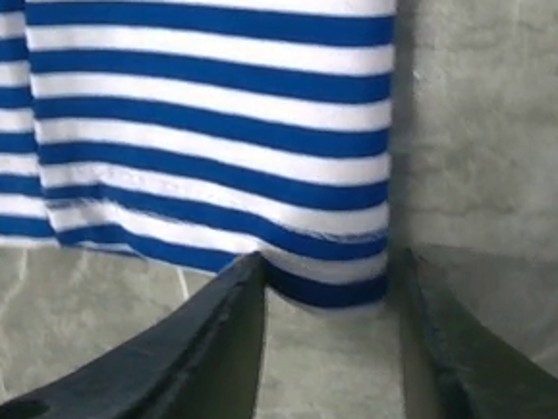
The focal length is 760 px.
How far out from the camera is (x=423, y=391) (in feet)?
0.340

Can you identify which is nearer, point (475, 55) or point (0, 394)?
point (475, 55)

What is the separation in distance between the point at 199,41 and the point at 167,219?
40 millimetres

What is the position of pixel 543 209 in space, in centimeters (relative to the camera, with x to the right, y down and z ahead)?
(4.8, 0.0, 13.3)

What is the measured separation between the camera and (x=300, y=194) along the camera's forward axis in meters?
0.140

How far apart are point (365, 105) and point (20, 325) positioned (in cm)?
12.5

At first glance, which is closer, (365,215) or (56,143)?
(365,215)

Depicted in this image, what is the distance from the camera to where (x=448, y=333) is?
10.2 cm

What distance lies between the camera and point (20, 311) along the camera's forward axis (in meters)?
0.208

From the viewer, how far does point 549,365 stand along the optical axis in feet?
0.471

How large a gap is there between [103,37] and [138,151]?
0.024 meters

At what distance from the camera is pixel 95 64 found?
15.4 centimetres

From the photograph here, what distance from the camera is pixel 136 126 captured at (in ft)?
0.512

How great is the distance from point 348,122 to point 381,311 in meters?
0.045

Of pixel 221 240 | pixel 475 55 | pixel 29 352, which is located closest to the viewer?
pixel 475 55

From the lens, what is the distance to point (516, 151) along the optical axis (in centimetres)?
13.1

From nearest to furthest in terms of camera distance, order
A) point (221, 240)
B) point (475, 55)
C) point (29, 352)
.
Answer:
point (475, 55) → point (221, 240) → point (29, 352)

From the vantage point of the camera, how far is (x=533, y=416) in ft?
0.240

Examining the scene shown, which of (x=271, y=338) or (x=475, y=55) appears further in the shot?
(x=271, y=338)

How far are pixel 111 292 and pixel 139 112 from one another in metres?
0.054

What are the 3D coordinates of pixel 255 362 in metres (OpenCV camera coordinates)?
(-0.004, 0.029, 0.146)

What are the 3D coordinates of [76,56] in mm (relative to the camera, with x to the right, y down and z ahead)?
(-40, -31, 156)
